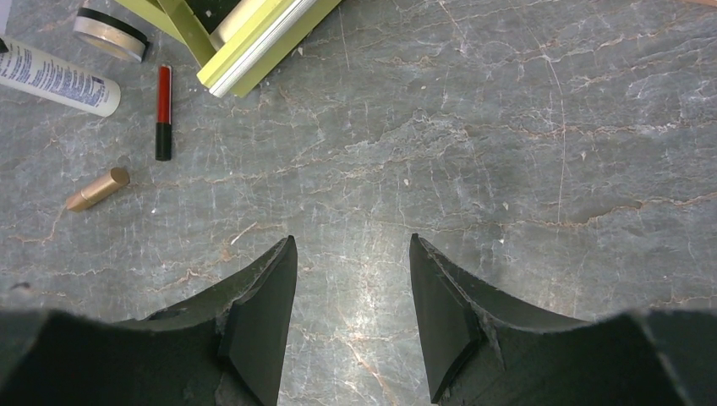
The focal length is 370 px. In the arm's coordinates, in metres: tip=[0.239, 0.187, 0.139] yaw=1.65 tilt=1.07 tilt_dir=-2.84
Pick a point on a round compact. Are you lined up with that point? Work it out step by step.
Round compact: at (101, 30)
Where the gripper would land if lowered vertically: (422, 250)
Offset right in the picture ≈ -0.300 m
Offset up in the picture ≈ 0.216 m
Picture right, in the arm's axes = (cos(yaw), sin(yaw)) = (cos(1.65), sin(1.65)) = (-0.079, 0.997)
Picture up, in the arm's axes = (-sin(yaw), cos(yaw)) = (-0.997, -0.079)
Move = offset right × picture right + offset up × picture up = -0.300 × (-0.079, 0.997) + 0.216 × (-0.997, -0.079) = (-0.192, -0.316) m
Target = tip + move = (0.239, 0.187) + (-0.192, -0.316) = (0.047, -0.129) m
Distance to move = √((-0.192)² + (-0.316)²) = 0.370 m
Lined up (within 0.02 m)? 0.370 ≥ 0.02, so no
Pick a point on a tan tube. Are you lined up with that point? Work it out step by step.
Tan tube: at (108, 183)
Where the gripper would land if lowered vertically: (422, 250)
Offset right in the picture ≈ -0.326 m
Offset up in the picture ≈ 0.071 m
Picture right, in the arm's axes = (cos(yaw), sin(yaw)) = (cos(1.65), sin(1.65)) = (-0.079, 0.997)
Picture up, in the arm's axes = (-sin(yaw), cos(yaw)) = (-0.997, -0.079)
Move = offset right × picture right + offset up × picture up = -0.326 × (-0.079, 0.997) + 0.071 × (-0.997, -0.079) = (-0.045, -0.331) m
Target = tip + move = (0.239, 0.187) + (-0.045, -0.331) = (0.194, -0.144) m
Distance to move = √((-0.045)² + (-0.331)²) = 0.334 m
Lined up (within 0.02 m)? 0.334 ≥ 0.02, so no
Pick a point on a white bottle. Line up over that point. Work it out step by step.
White bottle: at (35, 72)
Where the gripper would land if lowered vertically: (422, 250)
Offset right in the picture ≈ -0.346 m
Offset up in the picture ≈ 0.169 m
Picture right, in the arm's axes = (cos(yaw), sin(yaw)) = (cos(1.65), sin(1.65)) = (-0.079, 0.997)
Picture up, in the arm's axes = (-sin(yaw), cos(yaw)) = (-0.997, -0.079)
Move = offset right × picture right + offset up × picture up = -0.346 × (-0.079, 0.997) + 0.169 × (-0.997, -0.079) = (-0.141, -0.358) m
Target = tip + move = (0.239, 0.187) + (-0.141, -0.358) = (0.098, -0.171) m
Distance to move = √((-0.141)² + (-0.358)²) = 0.385 m
Lined up already (within 0.02 m)? 0.385 ≥ 0.02, so no
